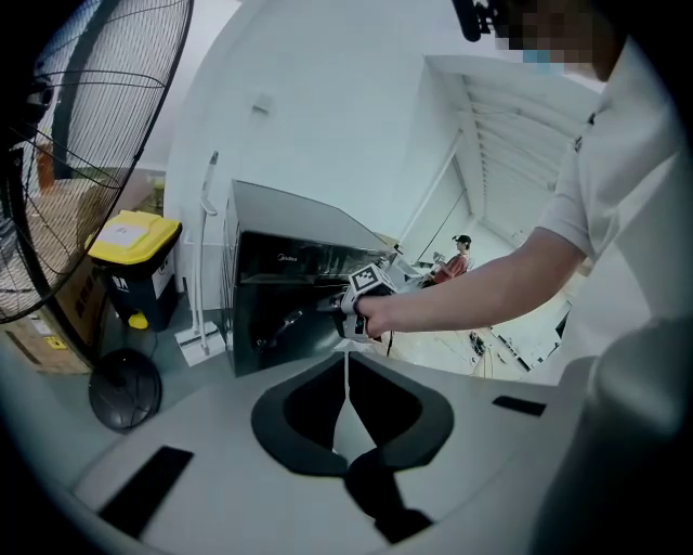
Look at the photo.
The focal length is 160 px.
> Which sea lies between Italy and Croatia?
The Adriatic Sea lies between Italy and Croatia.
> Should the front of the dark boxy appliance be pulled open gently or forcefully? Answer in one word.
Gently
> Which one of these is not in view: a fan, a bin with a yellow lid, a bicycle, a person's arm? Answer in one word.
Bicycle
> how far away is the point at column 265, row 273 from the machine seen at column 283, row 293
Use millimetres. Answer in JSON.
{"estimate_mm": 86}
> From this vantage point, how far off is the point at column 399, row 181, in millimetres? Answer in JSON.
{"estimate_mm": 1459}
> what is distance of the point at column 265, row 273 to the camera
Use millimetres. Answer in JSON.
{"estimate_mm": 347}
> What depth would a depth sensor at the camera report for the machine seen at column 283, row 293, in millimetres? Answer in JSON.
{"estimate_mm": 414}
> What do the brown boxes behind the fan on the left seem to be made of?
Brown cardboard
